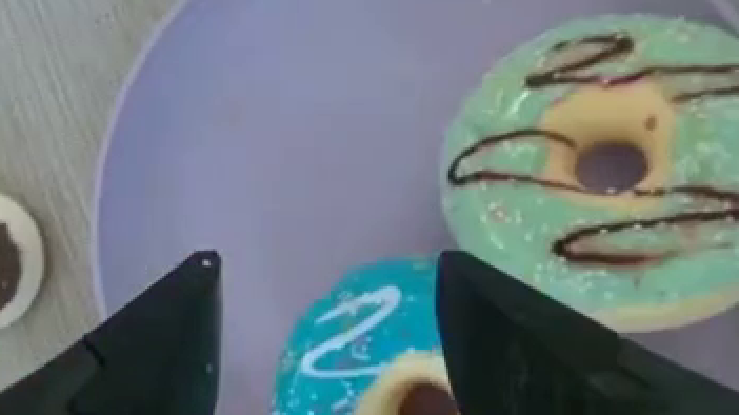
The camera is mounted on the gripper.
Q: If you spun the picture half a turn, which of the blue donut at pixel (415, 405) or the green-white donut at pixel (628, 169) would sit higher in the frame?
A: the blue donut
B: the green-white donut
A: A
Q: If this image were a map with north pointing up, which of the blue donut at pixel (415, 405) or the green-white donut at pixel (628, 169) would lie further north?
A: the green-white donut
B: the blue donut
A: A
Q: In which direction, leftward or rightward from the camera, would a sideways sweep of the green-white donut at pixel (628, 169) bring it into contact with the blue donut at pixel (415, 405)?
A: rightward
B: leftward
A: B
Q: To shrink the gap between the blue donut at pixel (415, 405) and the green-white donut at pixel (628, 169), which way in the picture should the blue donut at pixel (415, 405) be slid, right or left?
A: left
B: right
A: B
